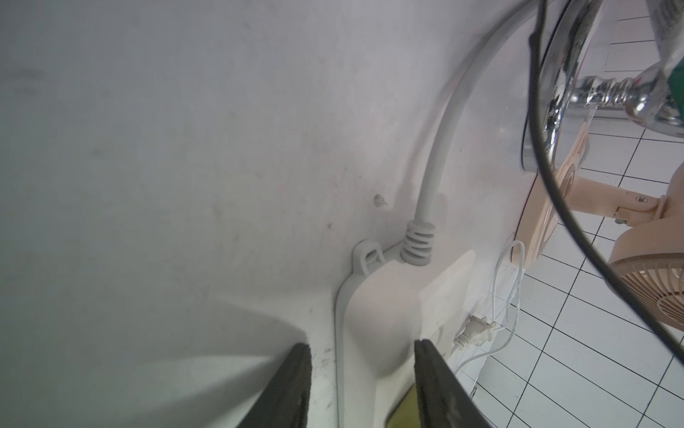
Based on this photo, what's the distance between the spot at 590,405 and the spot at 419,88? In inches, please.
31.4
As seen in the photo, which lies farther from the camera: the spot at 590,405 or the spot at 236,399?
spot at 590,405
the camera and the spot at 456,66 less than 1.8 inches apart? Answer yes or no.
no
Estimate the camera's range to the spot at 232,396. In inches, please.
3.0
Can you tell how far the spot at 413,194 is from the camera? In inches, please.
4.3
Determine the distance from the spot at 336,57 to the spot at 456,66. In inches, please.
2.5
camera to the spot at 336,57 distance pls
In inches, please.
2.5
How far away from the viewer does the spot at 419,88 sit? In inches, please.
3.5
